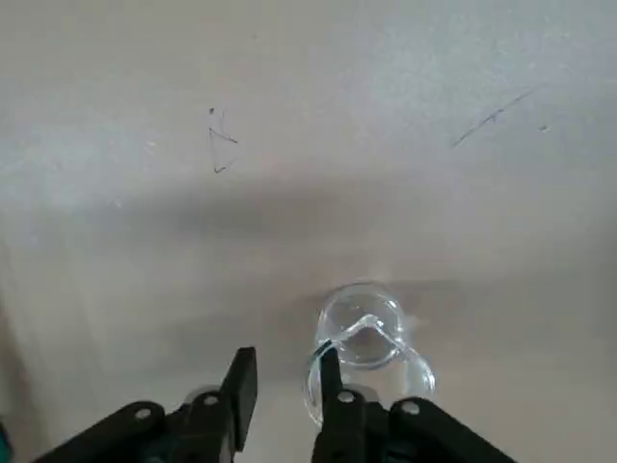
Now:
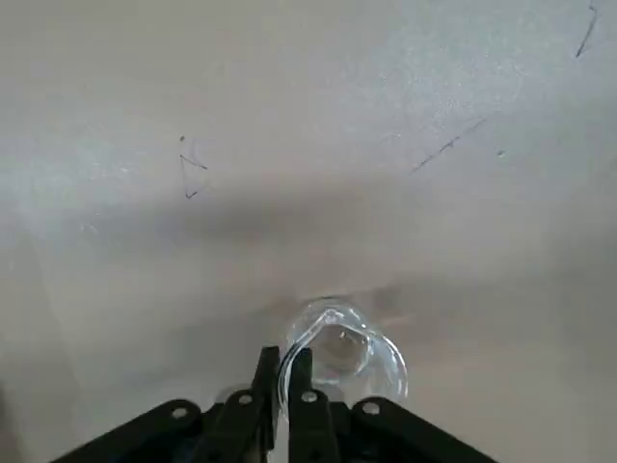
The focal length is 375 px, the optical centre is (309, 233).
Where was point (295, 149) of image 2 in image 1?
[329, 122]
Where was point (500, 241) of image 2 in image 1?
[540, 220]
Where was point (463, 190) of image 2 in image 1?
[502, 166]
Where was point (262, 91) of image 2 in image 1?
[296, 61]
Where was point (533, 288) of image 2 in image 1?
[572, 269]
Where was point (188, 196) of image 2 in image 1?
[216, 171]
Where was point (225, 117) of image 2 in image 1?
[256, 88]
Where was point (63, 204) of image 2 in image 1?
[86, 180]
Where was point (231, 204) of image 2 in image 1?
[261, 180]
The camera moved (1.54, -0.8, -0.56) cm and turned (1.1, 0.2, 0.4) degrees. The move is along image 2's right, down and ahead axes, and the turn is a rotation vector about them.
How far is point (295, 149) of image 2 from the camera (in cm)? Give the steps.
In image 1: (329, 122)
Lens distortion: small
With the camera's turn undone = (329, 122) rotated by (-1.1, -0.2, -0.4) degrees = (327, 130)
Shift in x = 327 − 295 = 32 px
Pixels from centre = 327 − 309 = 18 px
Depth = (focal length × move right − pixels from centre × move ahead) ÷ shift = (375 × 1.54 − 18 × (-0.56)) ÷ 32 = (577.5 − (-10.08)) ÷ 32 = 587.58 ÷ 32 = 18.4 cm
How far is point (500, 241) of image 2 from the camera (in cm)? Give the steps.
In image 1: (540, 220)
Lens distortion: small
With the camera's turn undone = (540, 220) rotated by (-1.1, -0.2, -0.4) degrees = (538, 226)
Shift in x = 538 − 500 = 38 px
Pixels from centre = 538 − 309 = 229 px
Depth = (focal length × move right − pixels from centre × move ahead) ÷ shift = (375 × 1.54 − 229 × (-0.56)) ÷ 38 = (577.5 − (-128.24)) ÷ 38 = 705.74 ÷ 38 = 18.6 cm
